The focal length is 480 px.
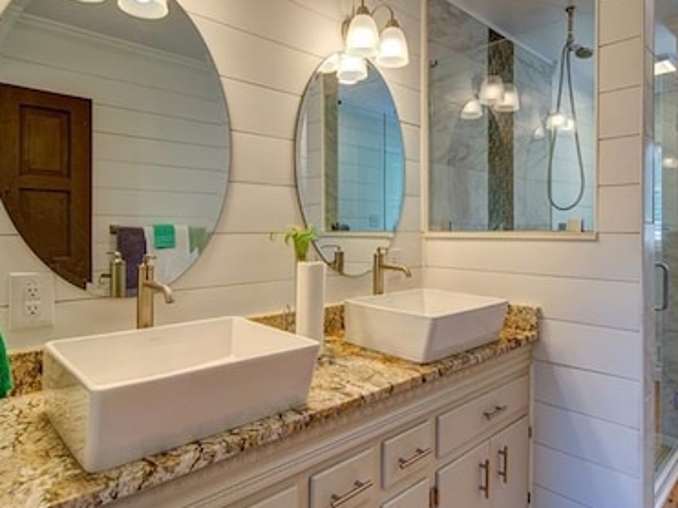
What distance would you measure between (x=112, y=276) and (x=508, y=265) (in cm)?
140

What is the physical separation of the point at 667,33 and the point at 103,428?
3.23 meters

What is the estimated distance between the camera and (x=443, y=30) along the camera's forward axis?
2.29 m

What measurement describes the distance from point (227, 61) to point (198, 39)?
11 centimetres

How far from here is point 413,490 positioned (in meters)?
1.43

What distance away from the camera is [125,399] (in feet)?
3.03

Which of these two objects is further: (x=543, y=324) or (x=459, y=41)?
(x=459, y=41)

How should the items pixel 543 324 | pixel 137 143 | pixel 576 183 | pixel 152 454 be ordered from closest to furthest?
pixel 152 454, pixel 137 143, pixel 543 324, pixel 576 183

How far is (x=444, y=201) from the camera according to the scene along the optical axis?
91.5 inches

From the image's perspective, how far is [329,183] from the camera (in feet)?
6.24

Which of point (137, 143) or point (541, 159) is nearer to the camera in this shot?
point (137, 143)

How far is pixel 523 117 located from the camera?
2518 mm

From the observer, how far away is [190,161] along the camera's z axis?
5.05 feet

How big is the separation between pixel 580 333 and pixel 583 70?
1445mm

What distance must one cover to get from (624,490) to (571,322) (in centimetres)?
60

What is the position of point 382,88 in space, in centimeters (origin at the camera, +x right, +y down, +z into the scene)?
(20, -73, 206)

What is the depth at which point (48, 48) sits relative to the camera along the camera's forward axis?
131cm

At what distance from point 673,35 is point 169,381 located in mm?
3107

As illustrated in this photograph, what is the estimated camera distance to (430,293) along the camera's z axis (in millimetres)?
2126

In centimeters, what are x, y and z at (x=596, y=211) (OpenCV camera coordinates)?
(94, -16, 163)

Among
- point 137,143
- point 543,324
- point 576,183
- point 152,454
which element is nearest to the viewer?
point 152,454

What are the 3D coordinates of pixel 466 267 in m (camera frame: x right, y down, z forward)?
(0.58, 0.06, 2.09)

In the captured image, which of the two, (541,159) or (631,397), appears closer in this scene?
(631,397)
